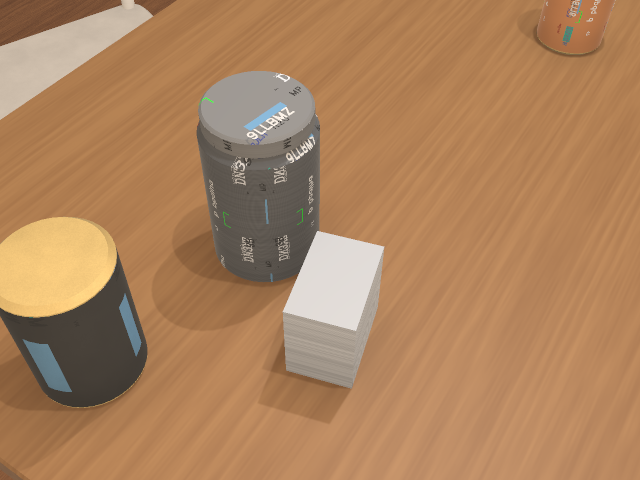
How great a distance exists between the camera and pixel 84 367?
42.9 centimetres

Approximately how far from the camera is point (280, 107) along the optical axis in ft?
1.487

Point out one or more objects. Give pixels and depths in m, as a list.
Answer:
- block (332,308): 0.436 m

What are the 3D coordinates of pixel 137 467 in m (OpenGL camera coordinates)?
(-0.112, -0.140, -0.440)

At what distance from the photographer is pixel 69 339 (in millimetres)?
406

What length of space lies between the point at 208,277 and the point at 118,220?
98 mm

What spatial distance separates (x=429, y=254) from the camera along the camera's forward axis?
1.820ft

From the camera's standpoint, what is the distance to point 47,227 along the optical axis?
423 millimetres

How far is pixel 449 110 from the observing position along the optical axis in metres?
0.673

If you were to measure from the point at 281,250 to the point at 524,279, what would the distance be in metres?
0.186

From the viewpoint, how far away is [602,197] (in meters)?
0.597

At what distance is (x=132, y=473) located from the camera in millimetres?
437

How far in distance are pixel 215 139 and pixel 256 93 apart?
0.046 m

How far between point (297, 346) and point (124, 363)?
11.0cm

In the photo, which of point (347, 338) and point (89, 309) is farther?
point (347, 338)

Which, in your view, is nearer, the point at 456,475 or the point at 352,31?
the point at 456,475

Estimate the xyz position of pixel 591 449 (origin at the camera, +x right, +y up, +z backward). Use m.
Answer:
(0.171, -0.132, -0.449)

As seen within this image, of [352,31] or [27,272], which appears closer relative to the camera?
[27,272]
